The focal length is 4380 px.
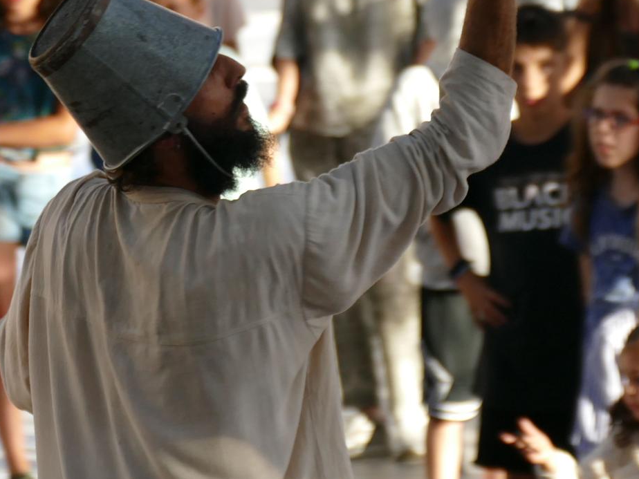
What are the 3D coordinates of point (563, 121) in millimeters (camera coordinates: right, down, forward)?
(657, -319, 11817)

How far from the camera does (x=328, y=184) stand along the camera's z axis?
6.08 metres

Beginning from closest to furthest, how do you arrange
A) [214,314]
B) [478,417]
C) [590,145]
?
[214,314]
[590,145]
[478,417]

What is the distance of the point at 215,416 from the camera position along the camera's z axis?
6199mm

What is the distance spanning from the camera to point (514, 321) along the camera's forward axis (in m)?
11.6

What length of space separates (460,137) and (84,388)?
801 millimetres

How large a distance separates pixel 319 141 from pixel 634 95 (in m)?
3.38

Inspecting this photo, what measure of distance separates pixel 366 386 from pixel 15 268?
138 cm

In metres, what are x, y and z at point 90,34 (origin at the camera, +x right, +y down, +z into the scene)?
(-0.32, -0.29, 6.21)

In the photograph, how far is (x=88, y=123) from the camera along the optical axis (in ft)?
20.7

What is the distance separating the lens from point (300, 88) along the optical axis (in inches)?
571

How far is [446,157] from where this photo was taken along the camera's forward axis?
6.03 metres

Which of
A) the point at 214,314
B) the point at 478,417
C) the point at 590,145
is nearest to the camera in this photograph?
the point at 214,314

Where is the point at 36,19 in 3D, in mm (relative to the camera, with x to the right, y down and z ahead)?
(-864, -672, 13387)

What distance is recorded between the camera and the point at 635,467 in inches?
386

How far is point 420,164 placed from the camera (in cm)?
603

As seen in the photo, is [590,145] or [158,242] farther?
[590,145]

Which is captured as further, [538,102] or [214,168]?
[538,102]

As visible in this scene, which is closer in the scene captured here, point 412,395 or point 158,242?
point 158,242

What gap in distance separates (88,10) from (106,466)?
68 cm

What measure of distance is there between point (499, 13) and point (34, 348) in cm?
115

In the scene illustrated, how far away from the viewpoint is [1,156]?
43.6ft

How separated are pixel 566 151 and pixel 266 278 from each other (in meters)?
5.73
